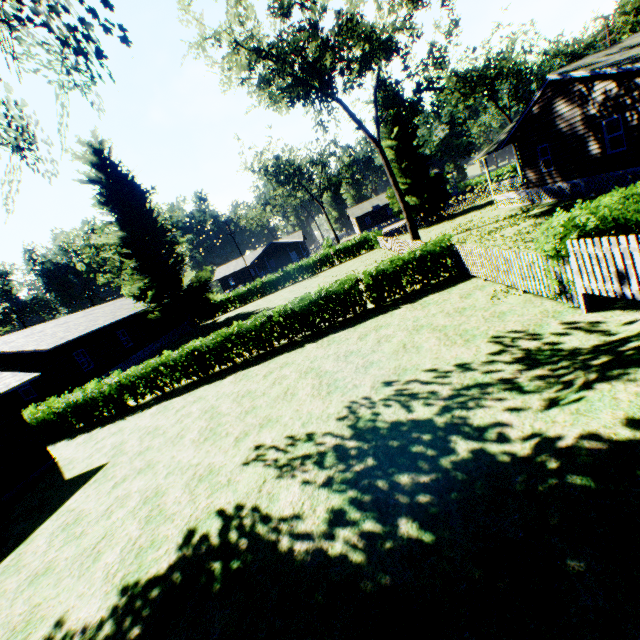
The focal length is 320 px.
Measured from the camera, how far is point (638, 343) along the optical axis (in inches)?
215

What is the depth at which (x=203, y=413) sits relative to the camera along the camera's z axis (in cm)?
1162

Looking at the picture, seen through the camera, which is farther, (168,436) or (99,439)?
(99,439)

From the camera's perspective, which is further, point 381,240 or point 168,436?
point 381,240

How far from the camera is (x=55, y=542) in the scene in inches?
305

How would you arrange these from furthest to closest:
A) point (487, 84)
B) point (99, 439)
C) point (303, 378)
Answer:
point (487, 84)
point (99, 439)
point (303, 378)

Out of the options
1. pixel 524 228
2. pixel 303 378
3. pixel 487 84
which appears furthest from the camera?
pixel 487 84

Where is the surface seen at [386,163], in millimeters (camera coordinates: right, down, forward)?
(5199, -12234, 25016)

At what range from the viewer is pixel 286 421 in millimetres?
8555

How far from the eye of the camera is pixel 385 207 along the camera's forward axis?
68.9m

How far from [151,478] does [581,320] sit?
11.4 meters

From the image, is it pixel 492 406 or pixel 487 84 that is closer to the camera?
pixel 492 406

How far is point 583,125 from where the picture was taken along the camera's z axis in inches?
650

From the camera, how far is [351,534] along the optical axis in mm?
4676

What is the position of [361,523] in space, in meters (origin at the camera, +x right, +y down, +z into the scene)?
(0.62, 3.04, 4.78)

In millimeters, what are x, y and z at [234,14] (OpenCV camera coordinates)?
(-5285, -18885, 19781)

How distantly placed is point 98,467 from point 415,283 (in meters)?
14.1

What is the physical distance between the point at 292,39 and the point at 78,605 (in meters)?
27.6

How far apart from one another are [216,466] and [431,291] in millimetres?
10621

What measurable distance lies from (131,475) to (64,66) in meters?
14.7

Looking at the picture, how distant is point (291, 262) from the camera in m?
69.1

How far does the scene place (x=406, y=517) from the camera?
15.0 ft

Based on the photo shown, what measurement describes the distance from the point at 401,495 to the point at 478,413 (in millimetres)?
2147
